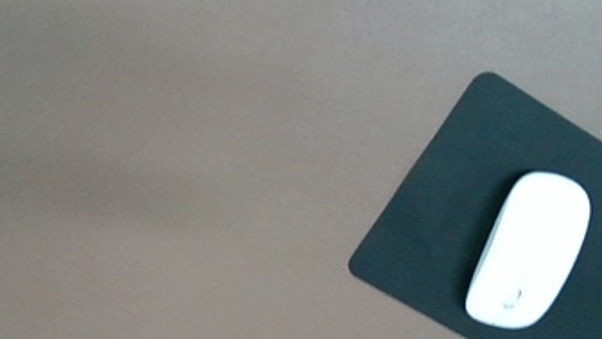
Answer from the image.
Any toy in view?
nope
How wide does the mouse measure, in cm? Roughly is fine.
approx. 6 cm
